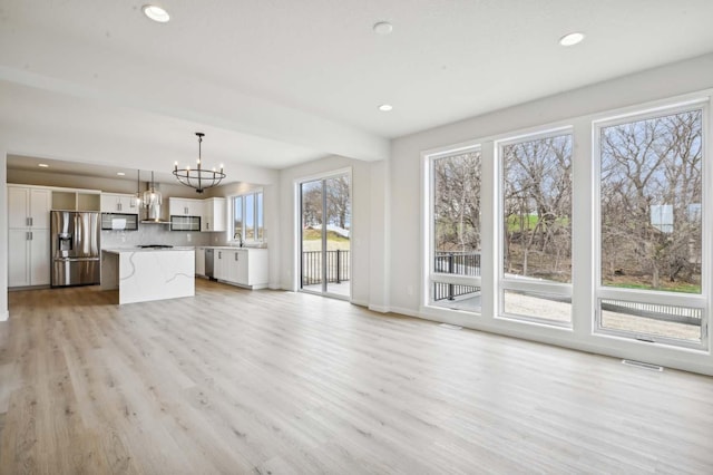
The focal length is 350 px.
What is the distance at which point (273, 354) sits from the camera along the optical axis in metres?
3.48

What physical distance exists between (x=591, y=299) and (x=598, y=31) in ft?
7.95

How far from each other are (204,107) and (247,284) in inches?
202

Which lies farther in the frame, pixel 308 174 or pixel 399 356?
pixel 308 174

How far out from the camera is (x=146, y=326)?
4551 mm

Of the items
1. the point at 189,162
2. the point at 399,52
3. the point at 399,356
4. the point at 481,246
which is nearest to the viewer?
the point at 399,52

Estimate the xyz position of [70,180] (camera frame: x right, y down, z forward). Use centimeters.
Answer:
(-685, -137, 839)

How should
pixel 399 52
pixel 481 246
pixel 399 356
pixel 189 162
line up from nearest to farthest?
pixel 399 52 → pixel 399 356 → pixel 481 246 → pixel 189 162

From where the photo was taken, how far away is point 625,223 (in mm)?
3443

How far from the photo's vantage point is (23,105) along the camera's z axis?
3879 millimetres

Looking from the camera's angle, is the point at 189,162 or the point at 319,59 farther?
the point at 189,162

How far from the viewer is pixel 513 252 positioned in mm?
4250

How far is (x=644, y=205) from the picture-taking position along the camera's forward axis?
11.0 ft

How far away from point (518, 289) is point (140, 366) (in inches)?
159

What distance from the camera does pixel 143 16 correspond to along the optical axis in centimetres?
238

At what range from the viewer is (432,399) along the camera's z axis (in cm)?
249

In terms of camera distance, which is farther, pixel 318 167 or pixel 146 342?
pixel 318 167

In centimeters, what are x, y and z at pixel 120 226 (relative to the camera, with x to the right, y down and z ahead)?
(-602, -27, 895)

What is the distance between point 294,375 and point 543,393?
1939 millimetres

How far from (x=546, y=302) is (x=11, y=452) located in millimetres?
4518

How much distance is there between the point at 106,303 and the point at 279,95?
4.98 m

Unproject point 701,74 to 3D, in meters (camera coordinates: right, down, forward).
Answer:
(2.92, -1.38, 2.97)

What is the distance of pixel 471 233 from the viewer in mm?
4629
